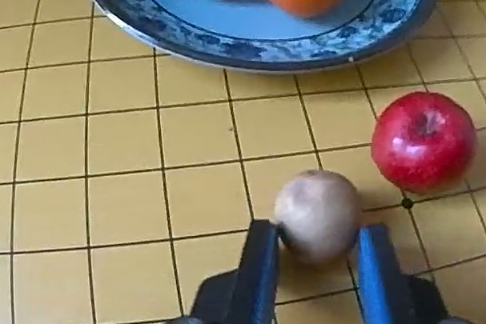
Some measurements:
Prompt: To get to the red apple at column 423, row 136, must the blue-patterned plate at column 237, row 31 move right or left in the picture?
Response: right

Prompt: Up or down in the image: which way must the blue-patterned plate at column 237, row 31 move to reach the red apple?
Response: down

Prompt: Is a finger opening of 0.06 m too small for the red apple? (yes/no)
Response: no

